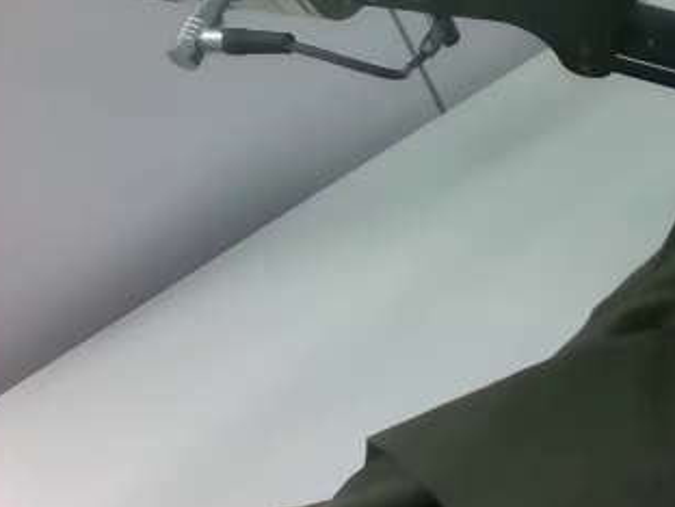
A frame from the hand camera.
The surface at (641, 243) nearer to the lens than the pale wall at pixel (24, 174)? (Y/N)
Y
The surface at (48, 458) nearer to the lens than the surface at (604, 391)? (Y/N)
N
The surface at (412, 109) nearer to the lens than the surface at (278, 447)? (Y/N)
N
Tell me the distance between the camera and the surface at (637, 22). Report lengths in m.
Depth: 0.467 m.
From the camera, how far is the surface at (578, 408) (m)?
The camera is 0.527 m from the surface at (578, 408).
